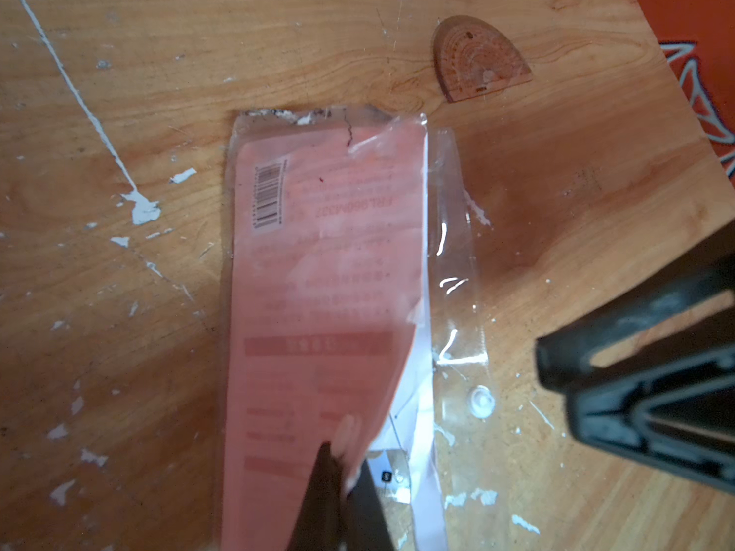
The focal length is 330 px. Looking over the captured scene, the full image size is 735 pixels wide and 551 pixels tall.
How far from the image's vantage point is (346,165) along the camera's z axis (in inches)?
5.05

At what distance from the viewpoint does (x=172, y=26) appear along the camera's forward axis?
0.142 meters

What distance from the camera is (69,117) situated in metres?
0.116

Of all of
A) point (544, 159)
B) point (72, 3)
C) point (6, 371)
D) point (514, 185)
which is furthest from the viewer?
point (544, 159)

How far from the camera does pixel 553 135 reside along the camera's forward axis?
0.858 feet

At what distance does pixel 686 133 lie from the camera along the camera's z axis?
374mm

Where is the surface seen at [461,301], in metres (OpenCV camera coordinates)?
(0.050, 0.013, 0.185)

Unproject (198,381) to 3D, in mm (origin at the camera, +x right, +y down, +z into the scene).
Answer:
(-64, 37, 119)

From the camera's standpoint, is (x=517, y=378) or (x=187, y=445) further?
(x=517, y=378)

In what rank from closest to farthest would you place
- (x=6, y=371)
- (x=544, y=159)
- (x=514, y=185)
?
(x=6, y=371), (x=514, y=185), (x=544, y=159)

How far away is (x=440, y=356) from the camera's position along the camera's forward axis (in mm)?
171

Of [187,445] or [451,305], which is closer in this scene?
[187,445]

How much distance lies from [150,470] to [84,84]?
0.457ft

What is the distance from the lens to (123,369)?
4.28 inches

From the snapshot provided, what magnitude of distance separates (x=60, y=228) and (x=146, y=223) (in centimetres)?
2.7

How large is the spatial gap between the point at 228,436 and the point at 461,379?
0.372 feet

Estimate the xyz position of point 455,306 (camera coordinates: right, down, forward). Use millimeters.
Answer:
(46, 15, 182)

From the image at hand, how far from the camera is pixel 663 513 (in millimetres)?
223

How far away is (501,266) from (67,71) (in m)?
0.225

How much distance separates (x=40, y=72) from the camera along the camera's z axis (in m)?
0.115

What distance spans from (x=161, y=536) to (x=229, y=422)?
0.038 metres

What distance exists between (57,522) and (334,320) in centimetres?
10.2

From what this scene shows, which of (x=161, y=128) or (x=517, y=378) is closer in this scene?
(x=161, y=128)
